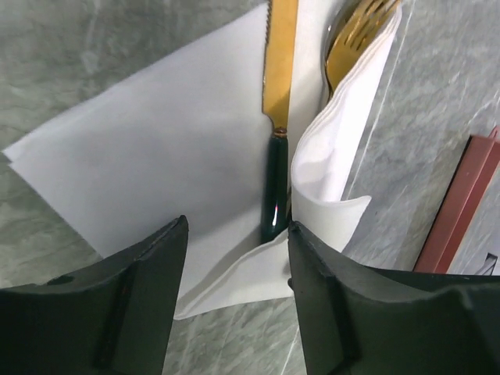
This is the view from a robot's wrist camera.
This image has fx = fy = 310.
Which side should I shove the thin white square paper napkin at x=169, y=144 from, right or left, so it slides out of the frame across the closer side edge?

Right

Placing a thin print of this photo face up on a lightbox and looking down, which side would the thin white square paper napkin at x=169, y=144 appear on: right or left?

Left

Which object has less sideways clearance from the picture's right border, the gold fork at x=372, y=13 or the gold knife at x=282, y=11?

The gold fork

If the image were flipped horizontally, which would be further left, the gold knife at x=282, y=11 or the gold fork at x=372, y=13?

The gold fork

